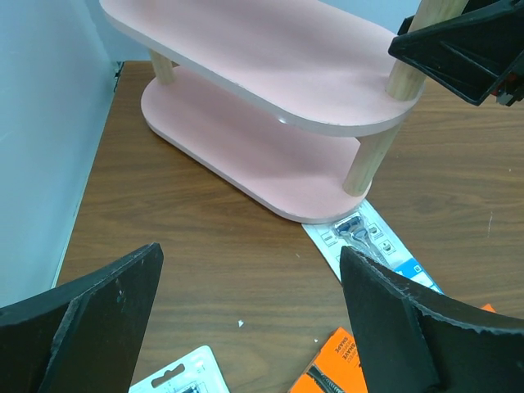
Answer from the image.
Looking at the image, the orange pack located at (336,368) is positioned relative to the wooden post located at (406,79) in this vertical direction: down.
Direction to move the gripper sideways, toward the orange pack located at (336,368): right.
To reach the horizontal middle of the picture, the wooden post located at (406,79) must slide left.
